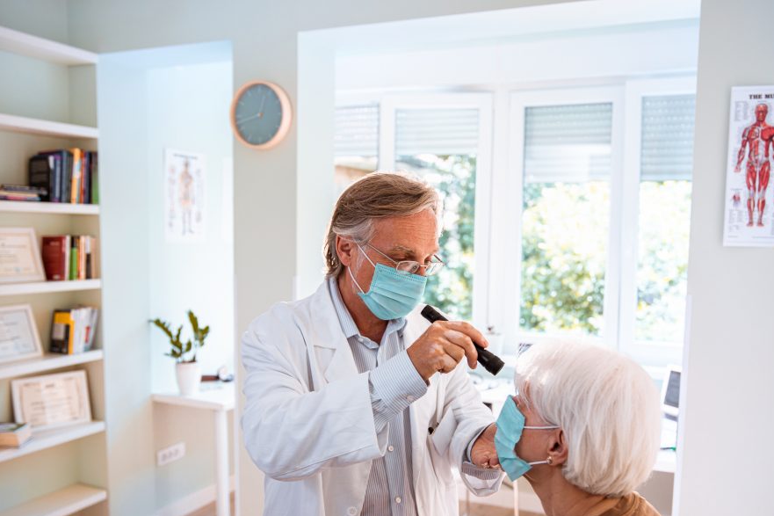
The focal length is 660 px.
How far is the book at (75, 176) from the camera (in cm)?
305.9
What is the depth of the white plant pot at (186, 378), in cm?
345.1
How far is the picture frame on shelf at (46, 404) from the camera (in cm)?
313.1
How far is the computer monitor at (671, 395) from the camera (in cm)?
296.9
